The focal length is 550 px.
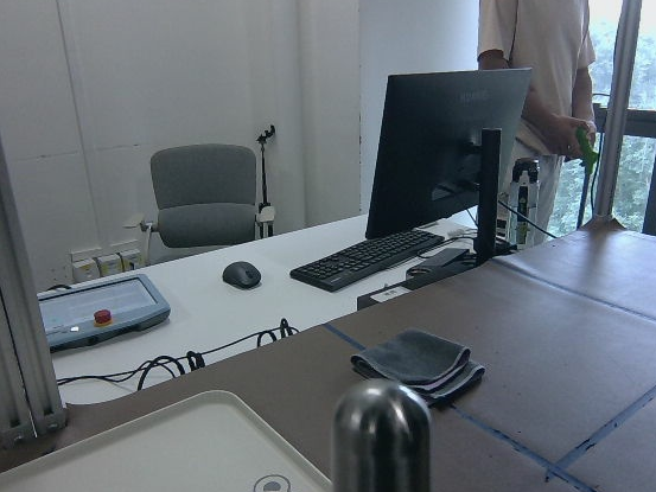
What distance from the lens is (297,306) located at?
112.6 cm

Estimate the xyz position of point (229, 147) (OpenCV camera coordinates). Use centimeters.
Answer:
(-40.5, -40.5, 229.7)

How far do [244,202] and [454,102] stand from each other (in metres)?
1.38

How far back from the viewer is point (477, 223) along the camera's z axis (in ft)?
3.94

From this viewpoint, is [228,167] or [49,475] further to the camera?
[228,167]

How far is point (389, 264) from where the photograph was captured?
131.1 centimetres

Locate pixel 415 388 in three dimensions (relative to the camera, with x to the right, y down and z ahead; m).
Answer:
(0.104, 0.169, 0.650)

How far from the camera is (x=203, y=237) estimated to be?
228.1cm

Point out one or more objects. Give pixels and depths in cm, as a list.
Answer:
- cream bear-printed tray [139, 473]: 54.7 cm

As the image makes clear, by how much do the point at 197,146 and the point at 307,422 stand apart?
1.84 m

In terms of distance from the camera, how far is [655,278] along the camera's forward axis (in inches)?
38.40

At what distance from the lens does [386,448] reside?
11.0cm

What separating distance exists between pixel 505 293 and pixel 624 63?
1.996ft

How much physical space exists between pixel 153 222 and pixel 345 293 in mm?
1439

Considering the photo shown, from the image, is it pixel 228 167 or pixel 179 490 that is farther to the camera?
pixel 228 167

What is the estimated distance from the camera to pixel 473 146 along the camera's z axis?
46.92 inches

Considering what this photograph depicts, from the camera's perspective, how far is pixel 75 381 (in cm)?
88.6
